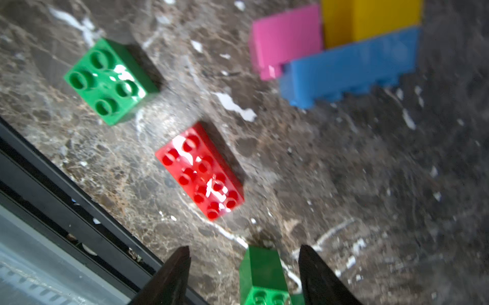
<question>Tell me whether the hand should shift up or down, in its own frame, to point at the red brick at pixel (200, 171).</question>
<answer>In the end effector's frame, pointing straight at the red brick at pixel (200, 171) requires the gripper to move up.</answer>
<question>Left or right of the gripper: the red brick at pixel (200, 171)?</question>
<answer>To reach the red brick at pixel (200, 171), the hand has to go left.</answer>
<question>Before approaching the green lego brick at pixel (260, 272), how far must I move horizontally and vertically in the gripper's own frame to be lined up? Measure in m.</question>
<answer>To line the gripper up with the green lego brick at pixel (260, 272) in its own frame, it should move 0.015m to the right and 0.059m down.</answer>
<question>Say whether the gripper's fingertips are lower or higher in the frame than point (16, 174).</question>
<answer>The gripper's fingertips are lower in the frame.</answer>
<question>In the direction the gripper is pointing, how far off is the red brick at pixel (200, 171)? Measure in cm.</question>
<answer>Along the tool axis, the red brick at pixel (200, 171) sits beyond the tool tip by 3.5cm.</answer>
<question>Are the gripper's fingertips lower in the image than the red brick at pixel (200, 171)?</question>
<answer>Yes.</answer>
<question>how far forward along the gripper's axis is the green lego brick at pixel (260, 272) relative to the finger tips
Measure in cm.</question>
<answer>Ignoring sideways offset, the green lego brick at pixel (260, 272) is ahead of the fingertips along the approach axis by 2.7cm.</answer>
